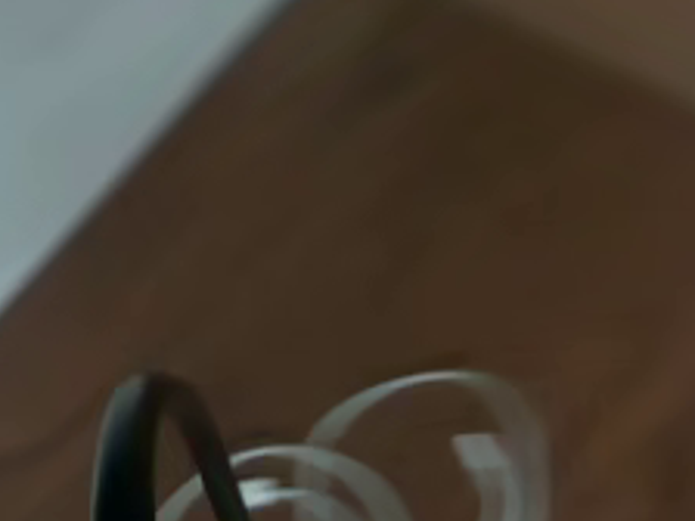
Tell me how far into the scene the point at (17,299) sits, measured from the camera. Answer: 61.0 cm
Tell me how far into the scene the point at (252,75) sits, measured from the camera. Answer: 65.2 cm
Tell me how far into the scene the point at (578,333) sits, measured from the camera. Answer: 54.0 cm
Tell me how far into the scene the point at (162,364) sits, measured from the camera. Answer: 57.3 cm
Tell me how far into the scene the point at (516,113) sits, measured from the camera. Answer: 60.3 cm
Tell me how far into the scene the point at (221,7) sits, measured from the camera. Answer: 62.6 cm
